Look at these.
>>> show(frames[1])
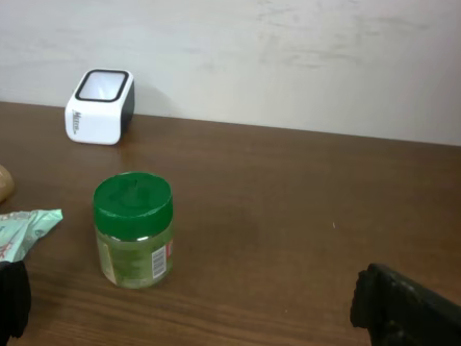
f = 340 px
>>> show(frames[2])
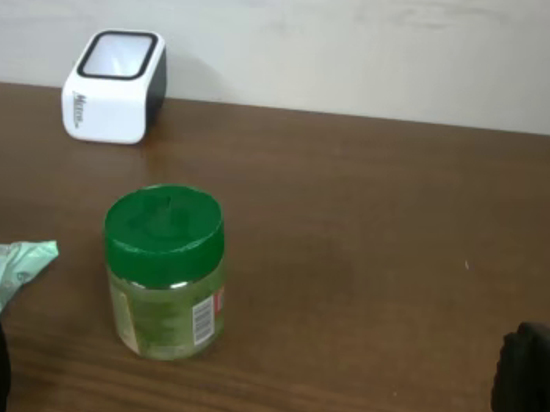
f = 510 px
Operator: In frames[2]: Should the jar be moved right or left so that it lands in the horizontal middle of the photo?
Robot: right
